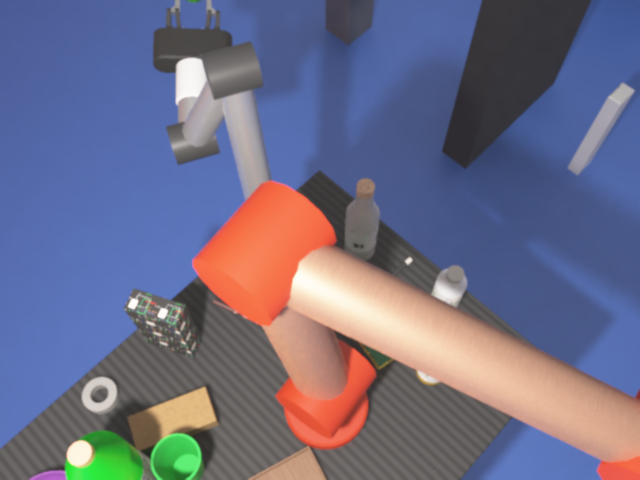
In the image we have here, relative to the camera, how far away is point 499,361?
75.7 centimetres

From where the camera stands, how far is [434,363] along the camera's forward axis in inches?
29.75

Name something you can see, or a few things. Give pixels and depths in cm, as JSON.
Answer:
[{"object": "bottle", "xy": [106, 459], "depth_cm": 90.6}, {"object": "box", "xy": [173, 419], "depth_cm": 116.4}]

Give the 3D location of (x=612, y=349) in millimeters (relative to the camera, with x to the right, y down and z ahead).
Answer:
(922, 345, 2167)

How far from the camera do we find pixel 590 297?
2247 millimetres

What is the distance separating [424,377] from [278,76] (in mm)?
1749

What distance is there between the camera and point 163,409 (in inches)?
46.13

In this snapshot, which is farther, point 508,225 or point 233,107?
point 508,225

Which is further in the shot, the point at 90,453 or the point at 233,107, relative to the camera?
the point at 233,107

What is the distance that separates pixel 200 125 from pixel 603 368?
1.605m

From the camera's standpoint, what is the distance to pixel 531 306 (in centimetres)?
223.4

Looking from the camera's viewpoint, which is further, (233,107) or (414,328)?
(233,107)

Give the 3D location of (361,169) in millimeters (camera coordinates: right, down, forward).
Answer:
(150, -254, 2477)

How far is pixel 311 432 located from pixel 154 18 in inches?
85.53

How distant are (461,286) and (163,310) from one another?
509mm

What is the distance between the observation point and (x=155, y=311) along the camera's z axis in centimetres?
110.4

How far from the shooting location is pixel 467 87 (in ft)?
7.062

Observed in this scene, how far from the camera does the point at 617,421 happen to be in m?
0.775
